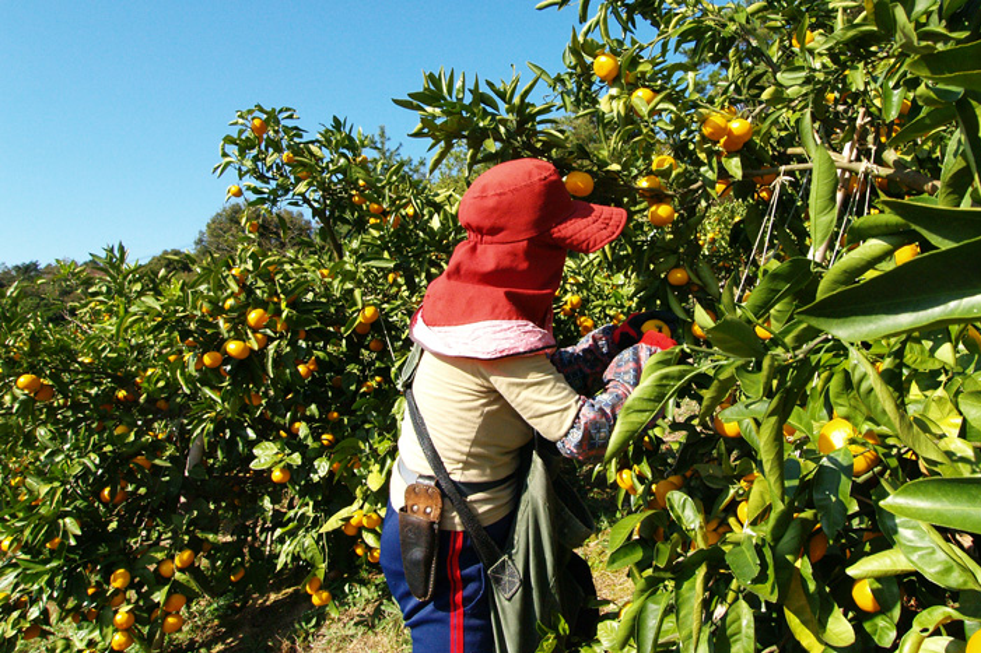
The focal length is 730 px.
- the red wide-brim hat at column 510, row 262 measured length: 0.37 meters
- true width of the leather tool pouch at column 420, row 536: 0.07 meters
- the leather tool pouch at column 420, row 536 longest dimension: 0.23 meters
